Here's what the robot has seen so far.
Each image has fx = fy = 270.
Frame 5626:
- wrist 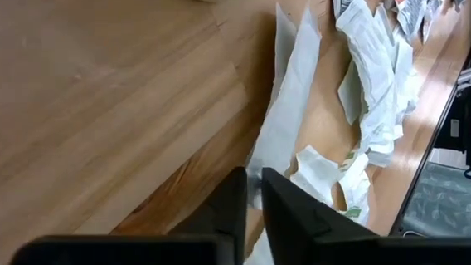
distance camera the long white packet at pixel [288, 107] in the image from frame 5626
11.5 cm
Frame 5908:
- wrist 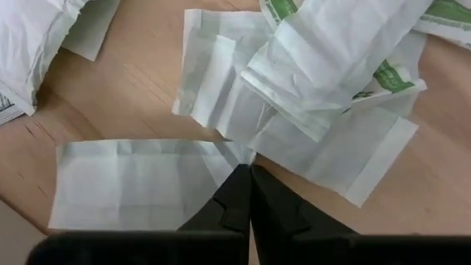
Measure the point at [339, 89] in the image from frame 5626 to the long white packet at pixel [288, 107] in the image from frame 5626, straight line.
6.0 cm
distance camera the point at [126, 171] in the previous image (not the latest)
7.8 cm
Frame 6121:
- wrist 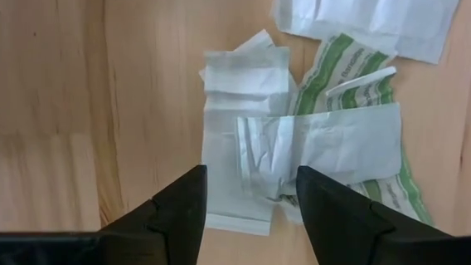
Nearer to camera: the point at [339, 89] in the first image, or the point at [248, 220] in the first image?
the point at [248, 220] in the first image
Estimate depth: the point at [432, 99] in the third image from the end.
32.7 cm
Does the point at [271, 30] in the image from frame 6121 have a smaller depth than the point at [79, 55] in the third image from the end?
no
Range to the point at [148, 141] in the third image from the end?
8.1 cm
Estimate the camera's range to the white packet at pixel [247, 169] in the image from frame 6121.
11.4 cm
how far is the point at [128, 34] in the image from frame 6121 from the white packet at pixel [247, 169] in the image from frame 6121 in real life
7.7 cm
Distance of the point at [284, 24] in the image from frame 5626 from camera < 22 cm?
yes
